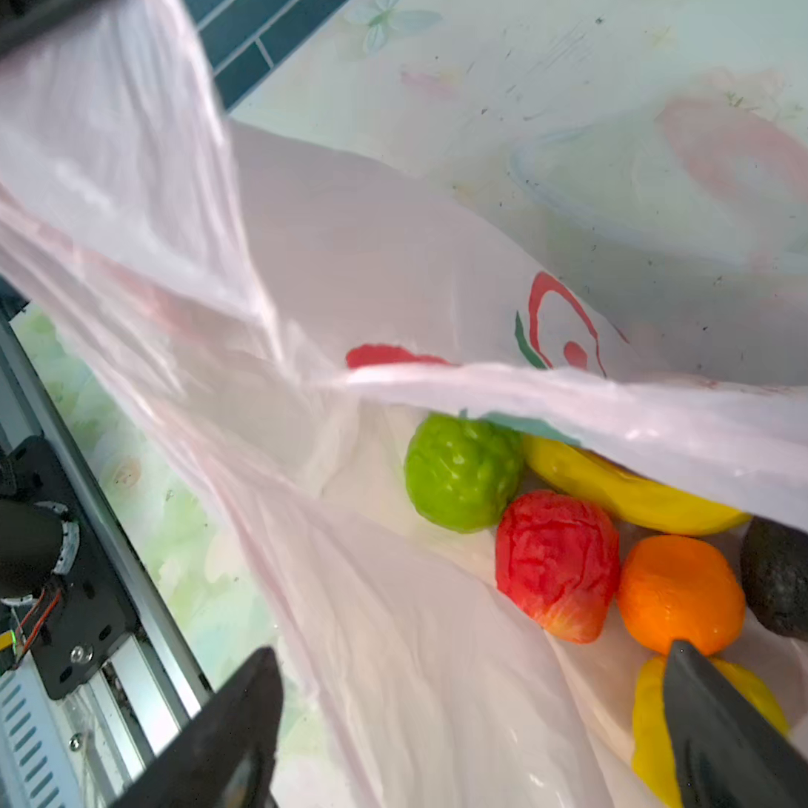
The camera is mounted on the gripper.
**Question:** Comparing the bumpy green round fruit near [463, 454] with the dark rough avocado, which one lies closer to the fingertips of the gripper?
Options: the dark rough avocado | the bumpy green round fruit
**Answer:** the bumpy green round fruit

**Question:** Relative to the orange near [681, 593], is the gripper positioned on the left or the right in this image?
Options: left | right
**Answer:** left

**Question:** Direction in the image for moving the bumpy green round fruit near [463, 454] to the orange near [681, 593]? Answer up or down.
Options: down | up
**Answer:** down

